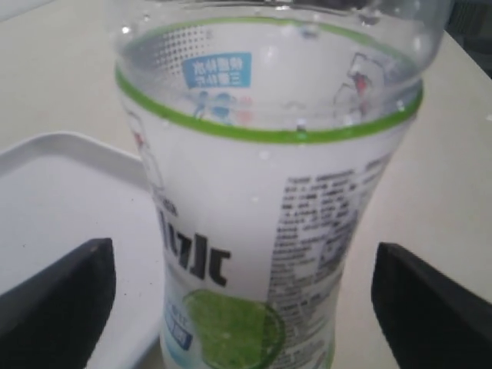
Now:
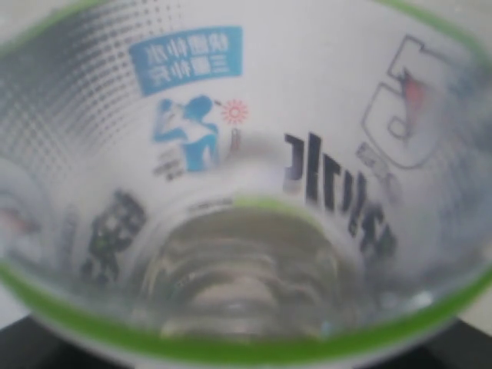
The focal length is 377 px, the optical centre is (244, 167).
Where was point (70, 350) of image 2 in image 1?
on the gripper
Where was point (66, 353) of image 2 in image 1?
on the gripper
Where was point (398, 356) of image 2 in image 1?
on the gripper
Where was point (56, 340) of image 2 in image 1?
on the gripper
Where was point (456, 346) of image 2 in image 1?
on the gripper
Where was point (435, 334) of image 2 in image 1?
on the gripper
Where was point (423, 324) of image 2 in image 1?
on the gripper
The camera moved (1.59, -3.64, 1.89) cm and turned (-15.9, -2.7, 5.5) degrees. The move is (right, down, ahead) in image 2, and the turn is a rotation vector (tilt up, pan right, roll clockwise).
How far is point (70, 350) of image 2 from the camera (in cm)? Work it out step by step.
Match in image 1: it moves with the camera, so can't triangulate
Depth by eye ≈ 6.2 cm
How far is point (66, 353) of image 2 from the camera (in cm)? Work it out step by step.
Match in image 1: it moves with the camera, so can't triangulate
Depth by eye ≈ 6.2 cm
